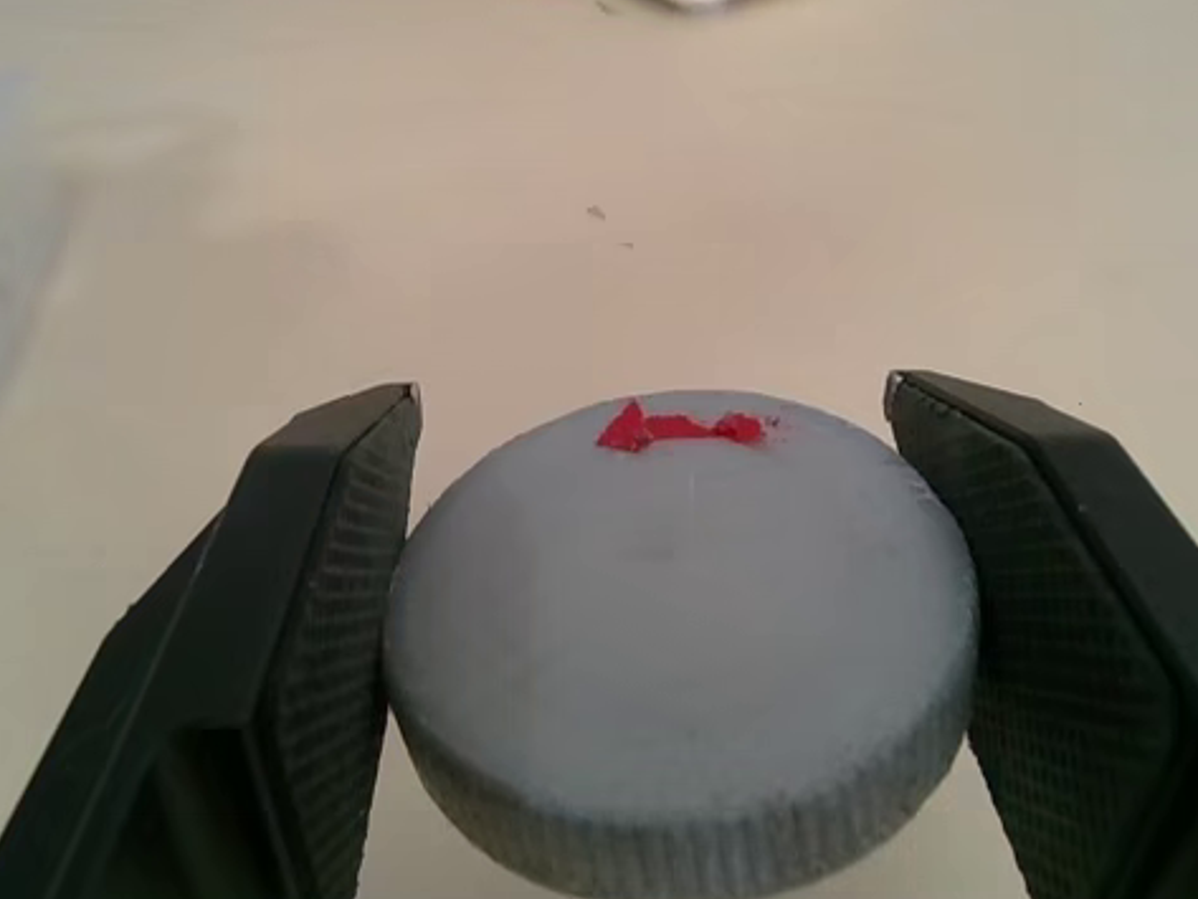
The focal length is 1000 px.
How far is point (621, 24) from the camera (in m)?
0.36
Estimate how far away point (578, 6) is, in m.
0.38
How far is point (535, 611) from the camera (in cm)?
7.5
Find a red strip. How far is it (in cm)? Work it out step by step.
Position in the image: (634, 429)
Edges: (609, 426), (763, 426)
Span in pixels = 763 - 609 = 154 px
Real span: about 1.4 cm
Depth = focal length * real span / span in pixels = 1000 * 1.4 / 154 = 9.1 cm
